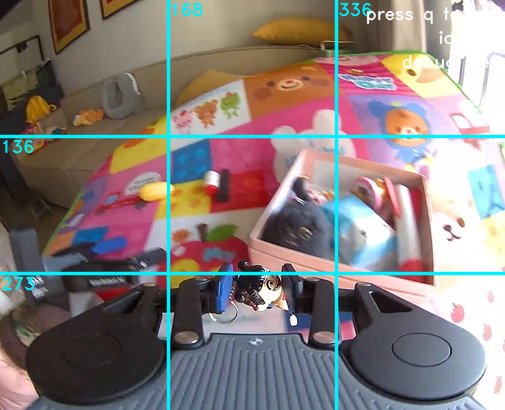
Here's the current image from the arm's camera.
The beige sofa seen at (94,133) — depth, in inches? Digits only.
43.4
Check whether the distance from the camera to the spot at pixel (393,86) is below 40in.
Yes
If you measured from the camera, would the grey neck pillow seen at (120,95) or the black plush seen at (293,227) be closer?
black plush
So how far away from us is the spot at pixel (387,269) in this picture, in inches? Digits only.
9.2
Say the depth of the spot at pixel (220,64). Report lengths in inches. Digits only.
37.9
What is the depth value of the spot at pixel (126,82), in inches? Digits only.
42.9
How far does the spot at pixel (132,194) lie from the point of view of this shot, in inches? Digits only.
17.6
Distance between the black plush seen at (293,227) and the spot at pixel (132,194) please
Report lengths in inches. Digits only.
14.7
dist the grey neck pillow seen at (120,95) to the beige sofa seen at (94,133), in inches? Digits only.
11.9
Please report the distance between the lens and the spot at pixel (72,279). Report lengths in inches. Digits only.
7.0
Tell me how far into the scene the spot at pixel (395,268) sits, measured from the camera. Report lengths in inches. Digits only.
9.0
